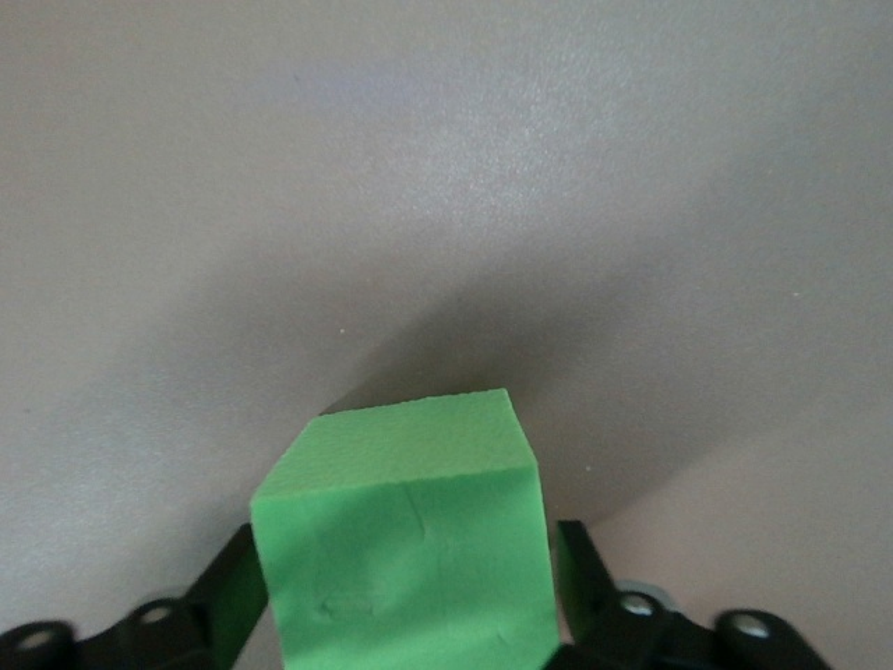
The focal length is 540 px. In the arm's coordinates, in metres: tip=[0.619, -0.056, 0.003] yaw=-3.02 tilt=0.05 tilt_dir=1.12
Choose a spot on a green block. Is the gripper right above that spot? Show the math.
Green block: pixel (398, 519)
Going straight down, the gripper lands at: (414, 533)
Error right in the picture ~ 0.002 m
Error up in the picture ~ 0.030 m
Picture right, in the arm's axes = (cos(yaw), sin(yaw)) = (cos(-3.02), sin(-3.02)) = (-0.993, -0.121)
Picture up, in the arm's axes = (-sin(yaw), cos(yaw)) = (0.121, -0.993)
Move = error right * picture right + error up * picture up = 0.002 * (-0.993, -0.121) + 0.030 * (0.121, -0.993) = (0.002, -0.030) m
Goal = tip + move = (0.619, -0.056) + (0.002, -0.030) = (0.621, -0.086) m
Length of the move = sqrt(0.002**2 + (-0.030)**2) = 0.030 m
Lined up (within 0.02 m)? 0.030 >= 0.02, so no
